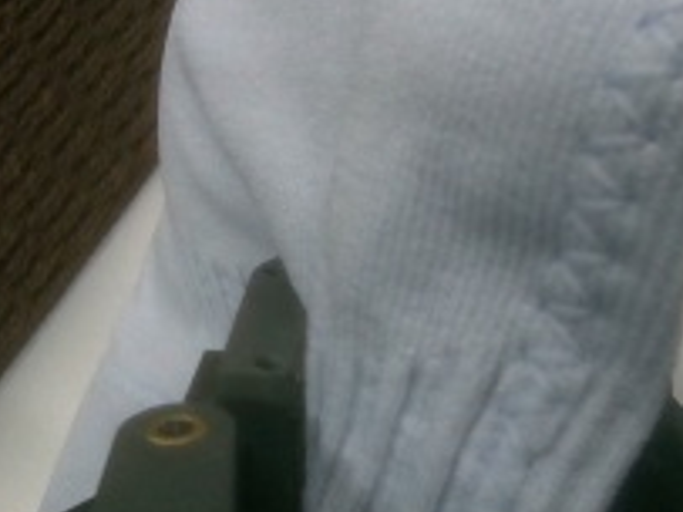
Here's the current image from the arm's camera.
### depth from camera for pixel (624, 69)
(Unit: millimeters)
approximately 62 mm

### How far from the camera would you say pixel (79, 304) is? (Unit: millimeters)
approximately 332 mm

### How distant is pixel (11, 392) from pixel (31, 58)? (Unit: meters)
approximately 0.142 m

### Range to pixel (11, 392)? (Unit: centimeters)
approximately 31.9 cm

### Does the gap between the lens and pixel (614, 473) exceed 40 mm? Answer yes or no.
yes

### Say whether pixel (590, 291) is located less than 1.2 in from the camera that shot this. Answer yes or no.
no

